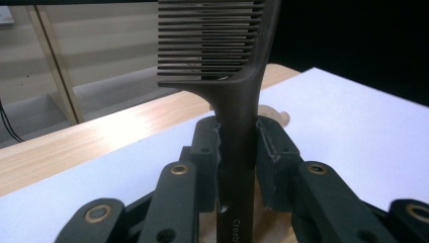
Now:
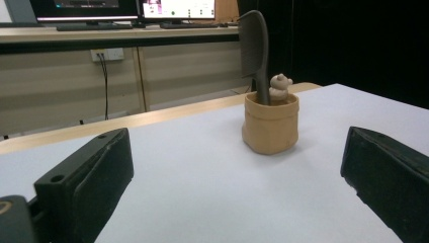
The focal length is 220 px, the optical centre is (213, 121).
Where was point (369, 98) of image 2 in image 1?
[363, 94]
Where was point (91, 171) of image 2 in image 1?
on the gripper
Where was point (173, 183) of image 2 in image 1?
out of view
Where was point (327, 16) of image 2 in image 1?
out of view
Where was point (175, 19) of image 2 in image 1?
out of view
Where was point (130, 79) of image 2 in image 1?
[33, 53]
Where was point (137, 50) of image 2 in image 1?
[35, 10]
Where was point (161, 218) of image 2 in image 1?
out of view
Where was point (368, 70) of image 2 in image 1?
[335, 41]
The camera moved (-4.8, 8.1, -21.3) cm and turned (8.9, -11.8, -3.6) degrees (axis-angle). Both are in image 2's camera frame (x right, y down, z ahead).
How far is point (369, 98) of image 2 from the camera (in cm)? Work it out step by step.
Match in image 1: (363, 94)
Lens distortion: small
Corrected for the turn = (363, 94) rotated by (-8.9, 11.8, 3.6) degrees = (441, 139)
Shift in x = 441 - 369 = 72 px
Pixels from centre = 441 - 213 = 228 px
Depth = (focal length × move right - pixels from centre × move ahead) / shift = (220 × (-4.8) - 228 × (-21.3)) / 72 = (-1056 - (-4856.4)) / 72 = 3800.4 / 72 = 52.8 cm
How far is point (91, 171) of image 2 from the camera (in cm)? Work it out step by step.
Match in image 1: it moves with the camera, so can't triangulate
Depth by eye ≈ 6.5 cm
